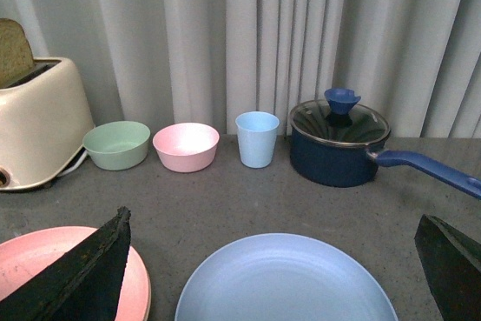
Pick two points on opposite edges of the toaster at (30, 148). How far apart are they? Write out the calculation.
Real size ~ 15.7 cm
Edges: (12, 84), (41, 184)
Apparent size = sqrt((41 - 12)**2 + (184 - 84)**2) = 104 px
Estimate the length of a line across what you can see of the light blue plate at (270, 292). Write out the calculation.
Real size ~ 21.5 cm
Edges: (182, 292), (384, 292)
Apparent size = 384 - 182 = 202 px
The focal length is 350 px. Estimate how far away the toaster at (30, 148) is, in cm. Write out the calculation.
Distance = focal length * real size / apparent size = 350 * 15.7 / 104 = 52.8 cm
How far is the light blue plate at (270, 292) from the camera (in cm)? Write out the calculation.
Distance = focal length * real size / apparent size = 350 * 21.5 / 202 = 37.3 cm
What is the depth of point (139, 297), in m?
0.364
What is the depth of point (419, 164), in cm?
47.0
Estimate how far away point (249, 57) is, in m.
0.635
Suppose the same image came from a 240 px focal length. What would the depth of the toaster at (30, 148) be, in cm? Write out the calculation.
Distance = focal length * real size / apparent size = 240 * 15.7 / 104 = 36.2 cm
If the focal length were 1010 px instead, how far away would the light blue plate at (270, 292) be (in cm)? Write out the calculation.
Distance = focal length * real size / apparent size = 1010 * 21.5 / 202 = 107.5 cm
